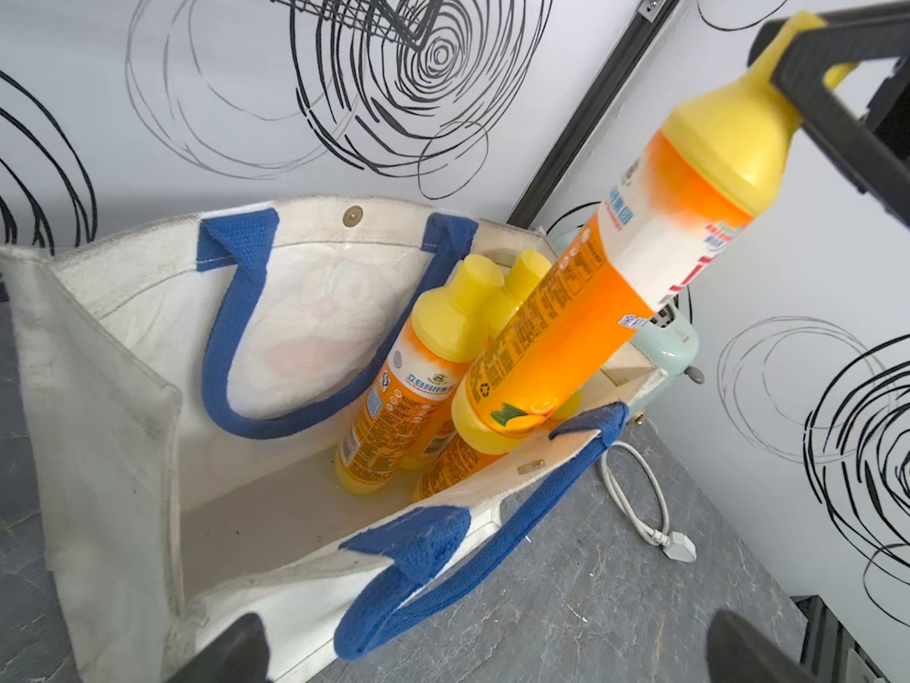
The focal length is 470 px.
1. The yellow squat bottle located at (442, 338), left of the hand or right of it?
Left
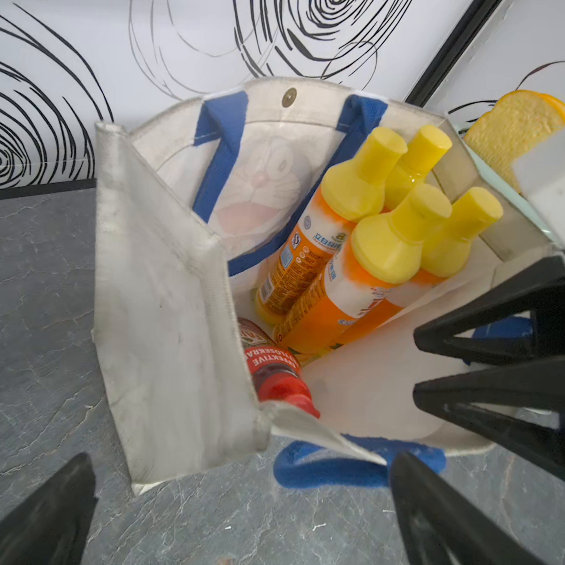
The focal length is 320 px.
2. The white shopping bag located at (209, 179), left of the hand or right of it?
Left
